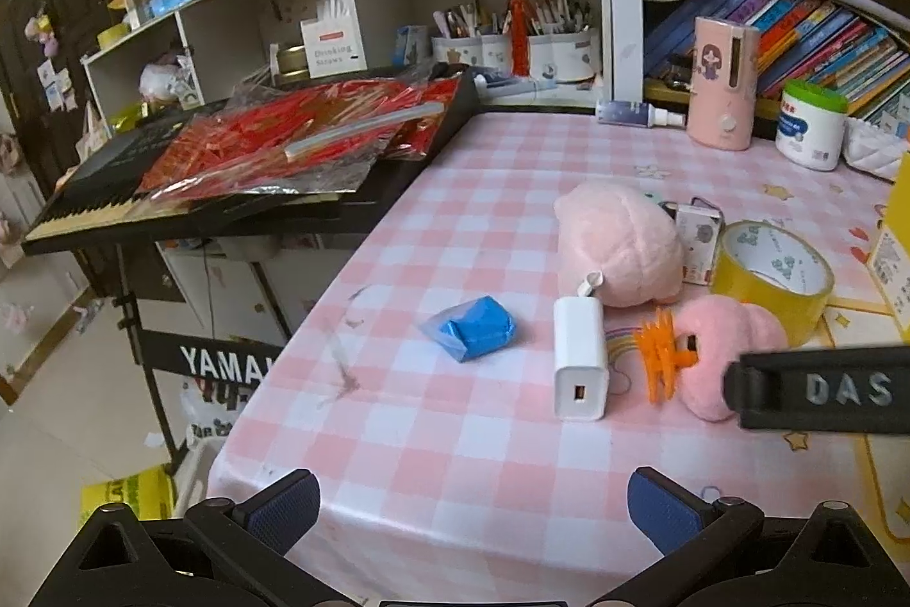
Query: If I tell someone to run a cable straight from the camera to one object, which needs more cable, the orange clip or the pink canister?
Result: the pink canister
Query: If a robot planned a grasp for the blue wrapped packet located at (474, 327) assuming it was the size of the pink canister, would it underestimate or overestimate the object's width?
Result: overestimate
Query: After a quarter turn counterclockwise, is the blue wrapped packet located at (474, 327) below or above the pink canister?
Result: below
Query: If the image were rotated 180 degrees, which side of the pink canister would the white charger be on, left or right?
Result: right
Query: Using a heat-style depth colormap where near is light and far is dark, would the pink canister or the blue wrapped packet located at (474, 327) be the lighter patch? Answer the pink canister or the blue wrapped packet located at (474, 327).
Result: the blue wrapped packet
Query: If a slot were just wide enough for the white charger to pass through, could the pink canister pass through it too?
Result: no
